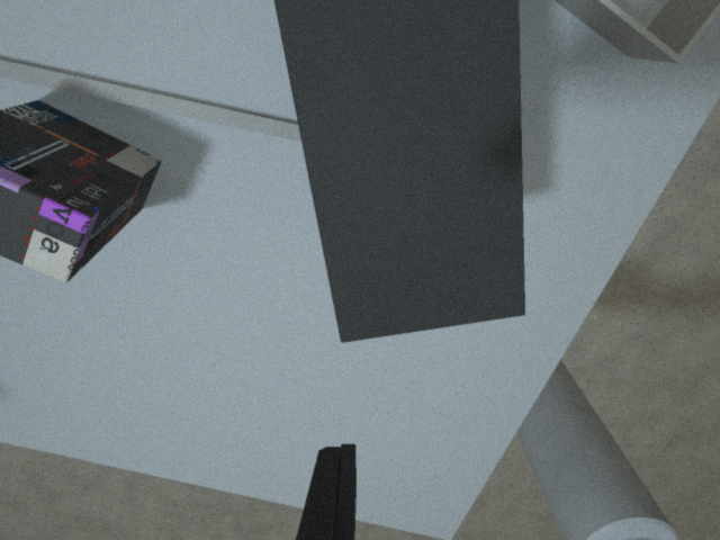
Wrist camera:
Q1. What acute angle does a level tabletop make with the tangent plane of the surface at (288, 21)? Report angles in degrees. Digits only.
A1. 0

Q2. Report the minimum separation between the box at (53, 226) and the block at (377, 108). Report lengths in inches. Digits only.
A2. 3.8

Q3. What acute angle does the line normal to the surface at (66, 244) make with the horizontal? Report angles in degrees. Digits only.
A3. 90

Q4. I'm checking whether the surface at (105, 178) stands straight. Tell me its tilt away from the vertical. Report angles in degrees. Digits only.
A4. 0

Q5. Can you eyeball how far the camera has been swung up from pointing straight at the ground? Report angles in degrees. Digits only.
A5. 25

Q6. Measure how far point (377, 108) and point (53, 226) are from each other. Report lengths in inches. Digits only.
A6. 5.8

